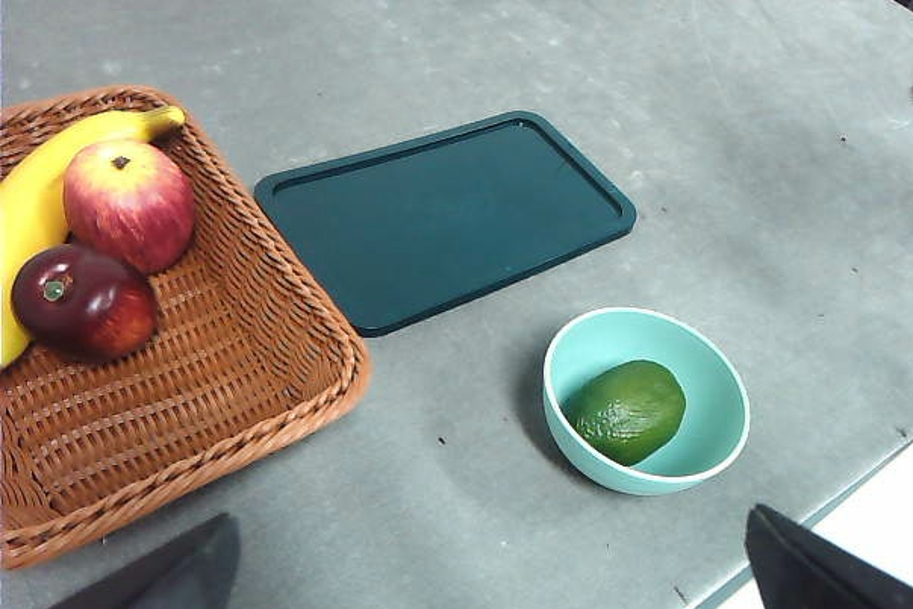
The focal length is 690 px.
Query: How much left-right adjustment before the fingers are lined up with the dark tray near (x=409, y=229)?
Result: Relative to the jaws, the side-to-side position of the dark tray near (x=409, y=229) is 6.5 cm to the left.
Query: How much approach distance remains between the fingertips and the wicker basket near (x=253, y=361)?
Result: Projected onto the approach axis, the distance from the fingertips to the wicker basket near (x=253, y=361) comes to 27.8 cm.
Query: Robot self-check: advance 40 cm in gripper direction; still short of the teal bowl near (x=600, y=340)? Yes or no?
Result: no
Query: the depth at the banana near (x=32, y=191)?
Result: The banana near (x=32, y=191) has a depth from the camera of 39.7 cm.
